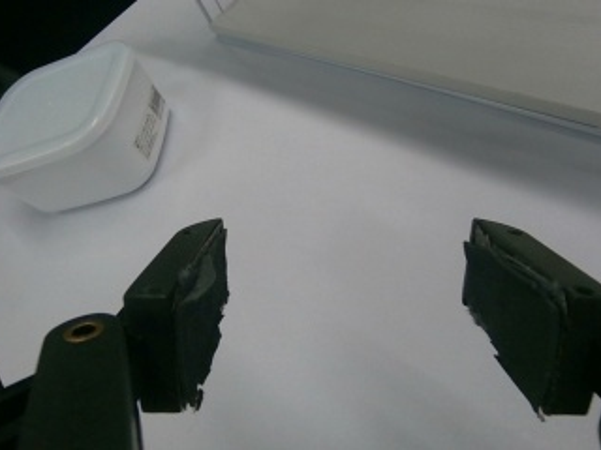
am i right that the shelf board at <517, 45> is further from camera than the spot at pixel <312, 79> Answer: No.
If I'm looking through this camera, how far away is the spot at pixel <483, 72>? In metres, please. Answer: The camera is 0.23 m from the spot at pixel <483, 72>.
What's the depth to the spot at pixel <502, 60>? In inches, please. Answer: Depth: 9 in.
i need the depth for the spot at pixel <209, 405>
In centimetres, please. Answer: Looks like 20 cm.
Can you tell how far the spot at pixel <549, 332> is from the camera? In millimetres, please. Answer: It's 70 mm away.
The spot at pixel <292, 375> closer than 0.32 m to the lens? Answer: Yes.
